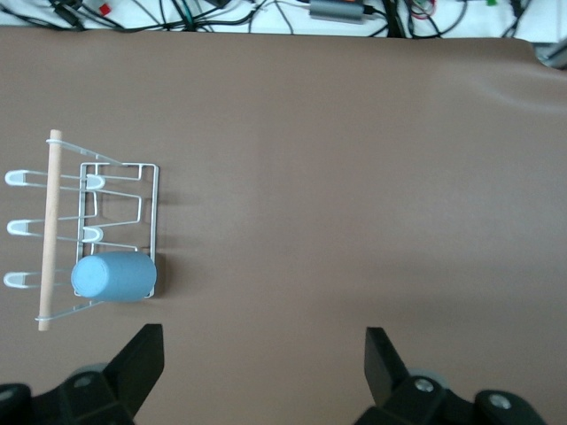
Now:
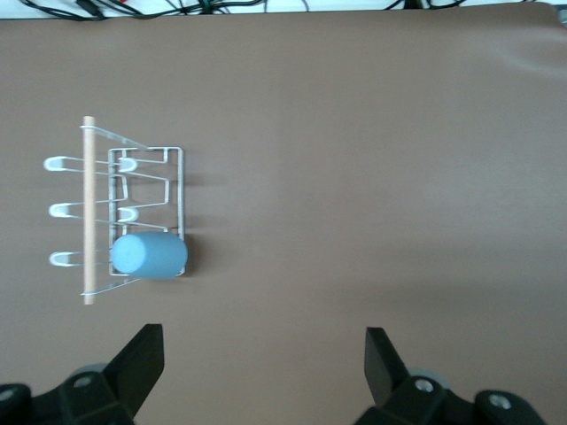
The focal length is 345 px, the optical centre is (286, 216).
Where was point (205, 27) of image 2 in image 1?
[188, 43]
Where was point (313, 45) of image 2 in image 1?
[296, 67]
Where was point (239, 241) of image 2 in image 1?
[213, 263]
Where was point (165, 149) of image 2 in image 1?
[140, 165]
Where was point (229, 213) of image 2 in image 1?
[204, 234]
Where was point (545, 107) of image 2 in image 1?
[522, 139]
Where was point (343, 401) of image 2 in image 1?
out of view
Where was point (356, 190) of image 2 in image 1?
[335, 215]
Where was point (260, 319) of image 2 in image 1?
[232, 346]
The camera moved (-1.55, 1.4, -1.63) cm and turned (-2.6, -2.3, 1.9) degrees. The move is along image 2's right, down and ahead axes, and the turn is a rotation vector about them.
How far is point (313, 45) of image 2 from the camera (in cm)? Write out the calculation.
In image 1: (296, 67)
Lens distortion: small
With the camera's turn undone = (296, 67) rotated by (2.6, 2.3, -1.9) degrees = (305, 47)
Parallax in x = 305 - 313 = -8 px, too small to triangulate
Depth by eye ≈ 60.2 cm
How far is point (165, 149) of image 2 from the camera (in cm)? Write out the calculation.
In image 1: (140, 165)
Lens distortion: small
With the camera's turn undone = (140, 165) rotated by (2.6, 2.3, -1.9) degrees = (153, 154)
Parallax in x = 153 - 165 = -12 px
Pixels from centre = 153 - 286 = -133 px
Depth = (focal length * move right - pixels from centre * move ahead) / parallax = (345 * (-1.55) - (-133) * (-1.63)) / (-12) = (-534.75 - 216.79) / (-12) = -751.54 / (-12) = 62.6 cm
